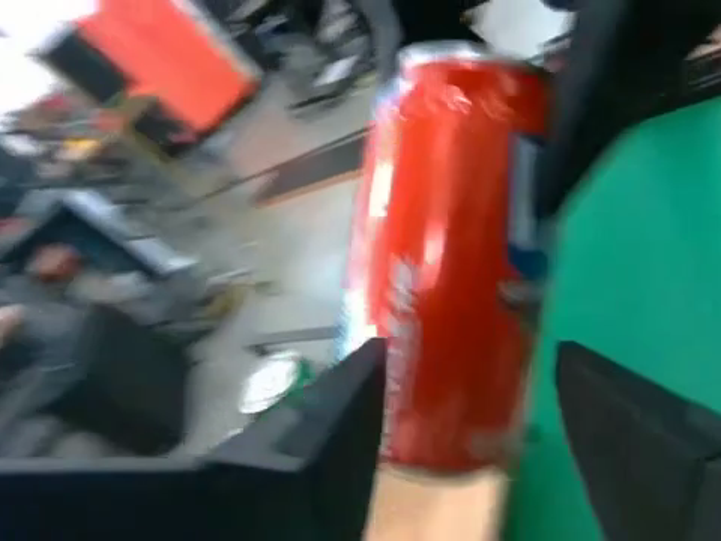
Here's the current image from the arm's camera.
From the hand camera, give the red can at column 428, row 269's vertical offset from the gripper centerline. I need it in cm.
In the gripper's frame, the red can at column 428, row 269 sits relative to its pointing line, up or down, at 1.2 cm up.
How far sideways must you move the gripper to be aligned with the red can at column 428, row 269, in cm?
The left-right offset of the red can at column 428, row 269 with respect to the end effector is 1.0 cm left.
how far ahead along the gripper direction is the red can at column 428, row 269
I need it in cm.
The axial distance from the jaws to the red can at column 428, row 269 is 2.7 cm.
